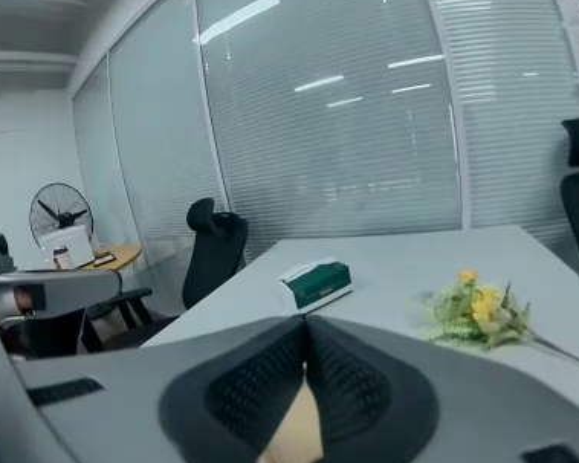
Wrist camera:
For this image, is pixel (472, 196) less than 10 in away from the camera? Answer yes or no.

no

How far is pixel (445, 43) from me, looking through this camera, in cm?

54.1 cm

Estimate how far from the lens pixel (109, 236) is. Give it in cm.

209.2 cm

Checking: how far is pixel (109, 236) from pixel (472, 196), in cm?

289.5 cm

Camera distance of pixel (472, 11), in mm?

448 mm

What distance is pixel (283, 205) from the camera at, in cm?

105.7 cm

